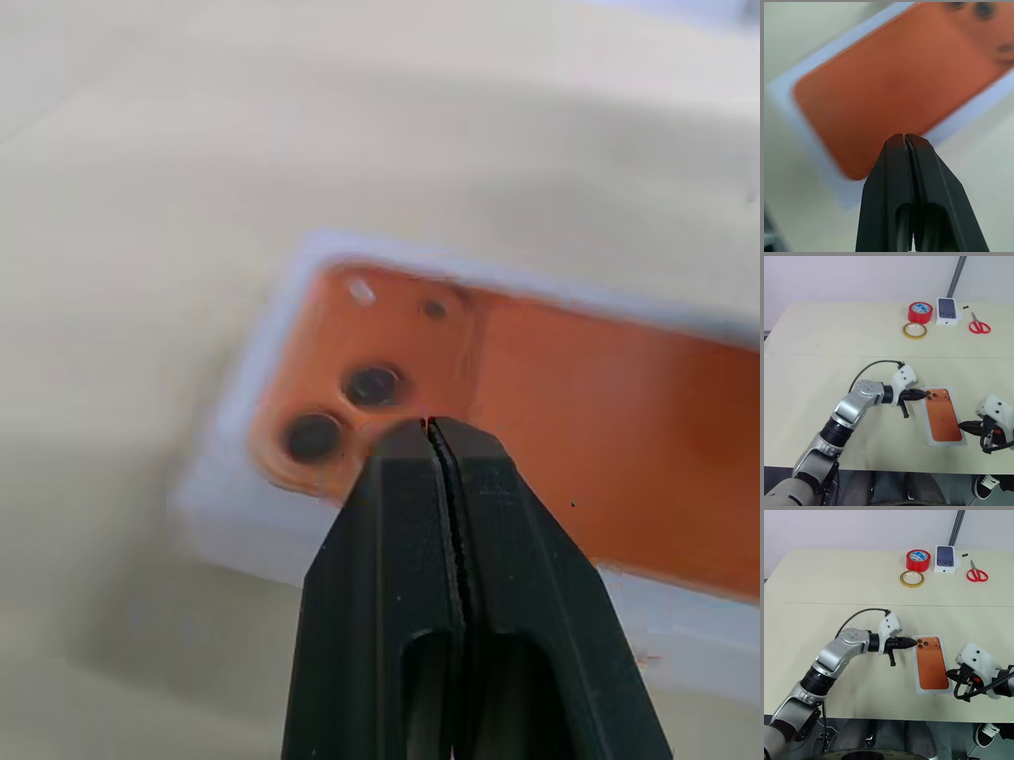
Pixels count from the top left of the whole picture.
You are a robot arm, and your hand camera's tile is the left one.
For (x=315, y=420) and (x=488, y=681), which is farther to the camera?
(x=315, y=420)

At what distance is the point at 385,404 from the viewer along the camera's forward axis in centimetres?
13.0

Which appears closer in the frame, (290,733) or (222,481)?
(290,733)

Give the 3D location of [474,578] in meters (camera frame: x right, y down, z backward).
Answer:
(0.009, 0.019, -0.061)

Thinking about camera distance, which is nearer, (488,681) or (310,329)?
(488,681)

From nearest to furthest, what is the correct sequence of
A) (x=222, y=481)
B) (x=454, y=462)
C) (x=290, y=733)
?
(x=290, y=733) < (x=454, y=462) < (x=222, y=481)

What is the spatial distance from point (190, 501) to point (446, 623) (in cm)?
7.3

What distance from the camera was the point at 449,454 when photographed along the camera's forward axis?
3.04 inches

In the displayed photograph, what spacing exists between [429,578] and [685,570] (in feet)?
0.211

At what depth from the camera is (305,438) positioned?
0.402ft

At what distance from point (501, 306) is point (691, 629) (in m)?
0.079

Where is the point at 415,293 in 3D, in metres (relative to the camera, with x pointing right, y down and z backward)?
(0.009, -0.021, -0.156)

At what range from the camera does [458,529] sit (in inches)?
2.62

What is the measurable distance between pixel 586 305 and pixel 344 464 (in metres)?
0.072

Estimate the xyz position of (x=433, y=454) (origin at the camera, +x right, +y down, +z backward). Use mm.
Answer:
(7, 9, -78)

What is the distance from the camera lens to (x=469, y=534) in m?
0.065

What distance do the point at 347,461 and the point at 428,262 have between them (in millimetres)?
67

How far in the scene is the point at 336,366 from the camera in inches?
5.40

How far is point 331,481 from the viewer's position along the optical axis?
11.8cm

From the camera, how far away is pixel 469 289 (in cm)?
15.6

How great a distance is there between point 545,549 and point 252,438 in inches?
2.80

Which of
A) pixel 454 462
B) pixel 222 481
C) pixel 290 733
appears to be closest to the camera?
pixel 290 733

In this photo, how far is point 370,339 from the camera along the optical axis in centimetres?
14.5
